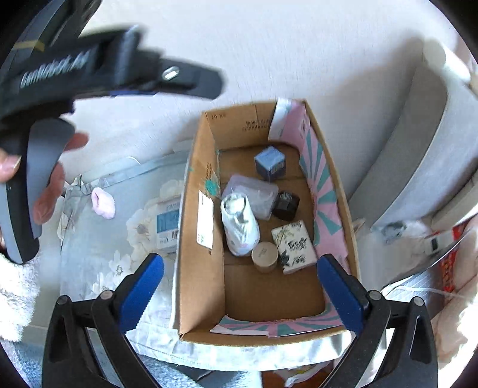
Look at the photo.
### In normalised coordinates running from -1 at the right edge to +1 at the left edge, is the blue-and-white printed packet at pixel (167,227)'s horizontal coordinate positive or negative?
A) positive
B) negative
A

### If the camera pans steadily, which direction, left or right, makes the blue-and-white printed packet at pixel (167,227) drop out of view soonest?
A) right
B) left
A

